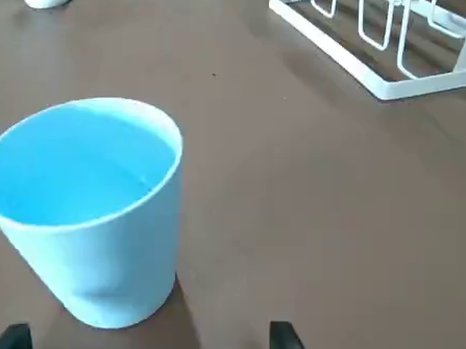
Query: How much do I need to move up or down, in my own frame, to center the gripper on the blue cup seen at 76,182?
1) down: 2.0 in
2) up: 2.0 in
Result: 2
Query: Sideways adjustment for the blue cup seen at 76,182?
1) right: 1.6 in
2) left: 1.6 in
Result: 2
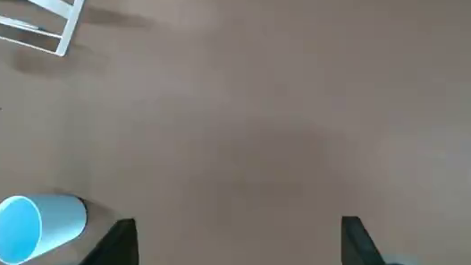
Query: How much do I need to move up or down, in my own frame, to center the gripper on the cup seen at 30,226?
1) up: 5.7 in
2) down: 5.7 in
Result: 2
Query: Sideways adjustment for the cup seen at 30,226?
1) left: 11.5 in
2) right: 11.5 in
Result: 1
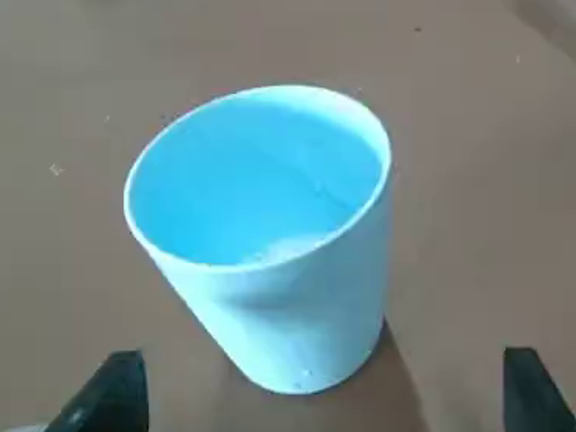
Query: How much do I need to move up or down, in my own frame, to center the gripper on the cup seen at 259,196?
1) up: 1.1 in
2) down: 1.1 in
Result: 1
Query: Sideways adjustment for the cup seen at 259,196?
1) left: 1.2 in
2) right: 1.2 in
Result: 1
